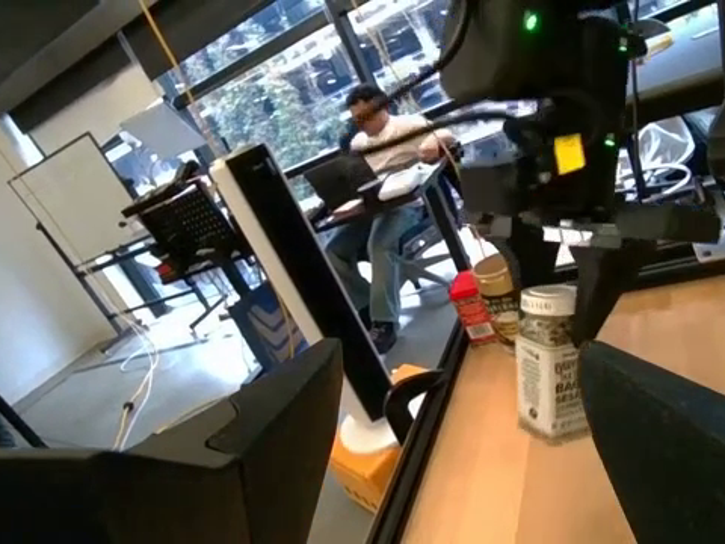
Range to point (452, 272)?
Around 2.877 m.
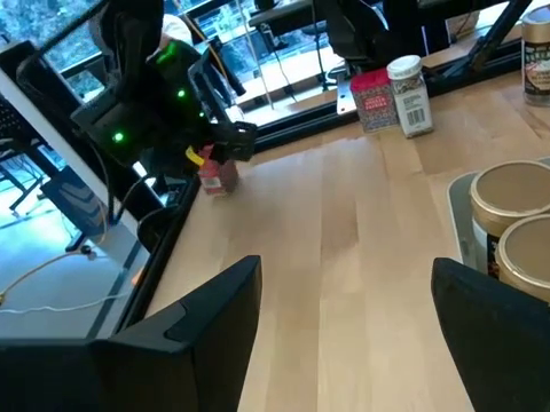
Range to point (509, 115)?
Around 0.477 m.
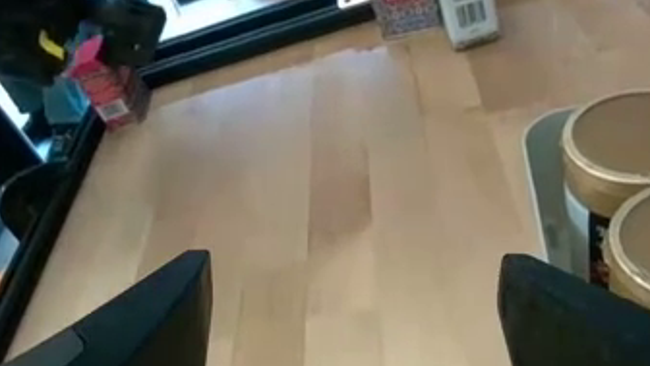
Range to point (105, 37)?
Around 0.512 m.
